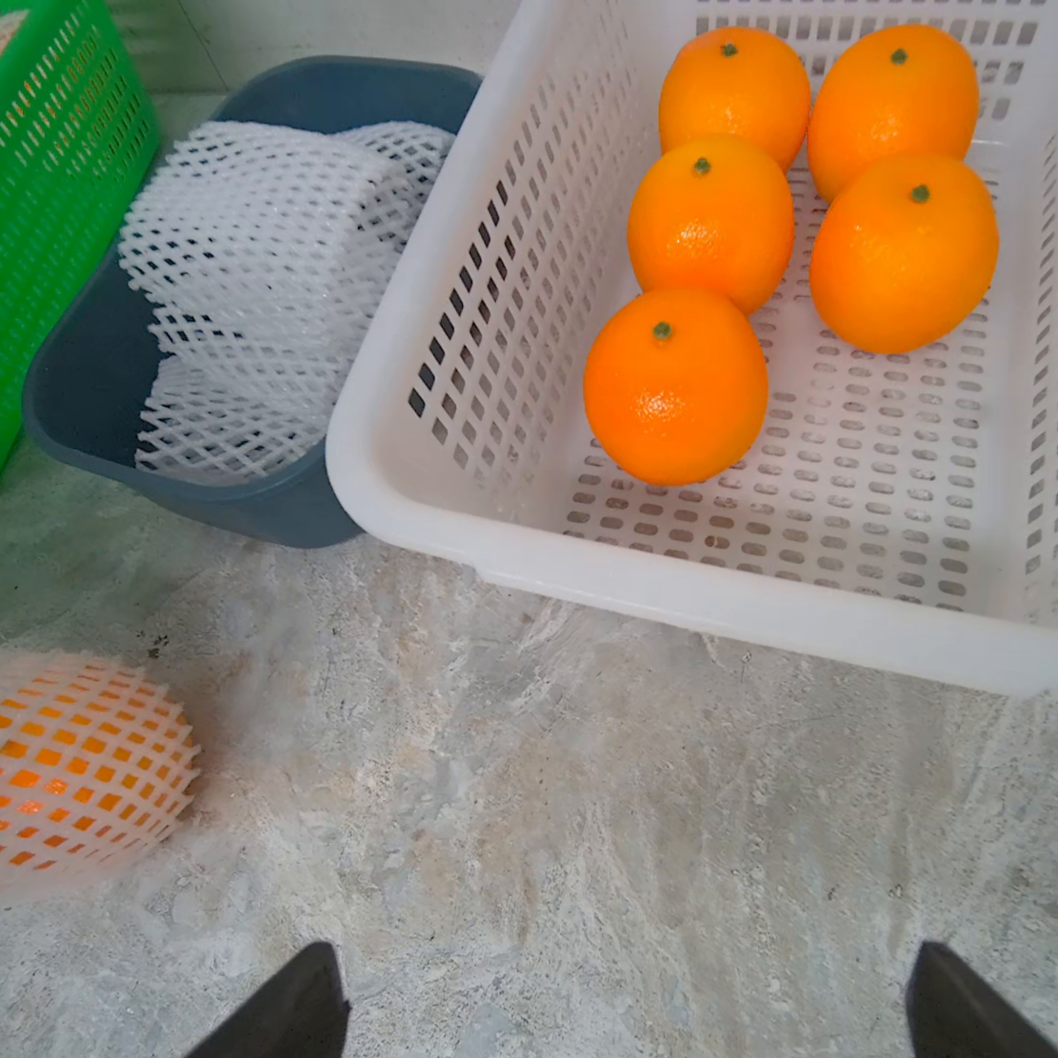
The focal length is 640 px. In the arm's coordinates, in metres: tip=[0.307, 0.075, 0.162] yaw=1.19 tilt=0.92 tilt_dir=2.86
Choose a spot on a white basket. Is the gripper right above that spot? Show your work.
White basket: pixel (818, 634)
Where the gripper would land: (670, 952)
Error right in the picture ≈ 0.044 m
Error up in the picture ≈ 0.068 m
Picture right, in the arm's axes = (cos(yaw), sin(yaw)) = (cos(1.19), sin(1.19)) = (0.372, 0.928)
Picture up, in the arm's axes = (-sin(yaw), cos(yaw)) = (-0.928, 0.372)
Move = error right × picture right + error up × picture up = 0.044 × (0.372, 0.928) + 0.068 × (-0.928, 0.372) = (-0.047, 0.066) m
Target = tip + move = (0.307, 0.075) + (-0.047, 0.066) = (0.260, 0.141) m
Length of the move = √((-0.047)² + 0.066²) = 0.081 m
Lined up (within 0.02 m)? 0.081 ≥ 0.02, so no
